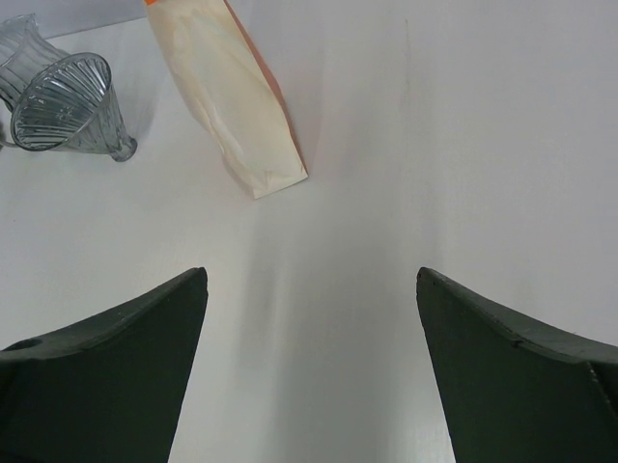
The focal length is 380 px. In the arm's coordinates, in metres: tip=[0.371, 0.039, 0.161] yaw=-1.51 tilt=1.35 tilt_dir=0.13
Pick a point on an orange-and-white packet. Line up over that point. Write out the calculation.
Orange-and-white packet: pixel (228, 87)
Spot straight below the gripper: (366, 339)
Gap right in the image: about -0.075 m
Gap up in the image: about 0.166 m
Image right, in the arm's axes = (cos(yaw), sin(yaw)) = (cos(-1.51), sin(-1.51)) = (0.061, -0.998)
Image up, in the arm's axes = (-sin(yaw), cos(yaw)) = (0.998, 0.061)
Move = gap right * image right + gap up * image up = -0.075 * (0.061, -0.998) + 0.166 * (0.998, 0.061) = (0.161, 0.085) m
New position = tip + move = (0.371, 0.039) + (0.161, 0.085) = (0.532, 0.124) m
Length of the move = sqrt(0.161^2 + 0.085^2) = 0.182 m
Lined up to begin with (within 0.02 m)? 0.182 >= 0.02, so no
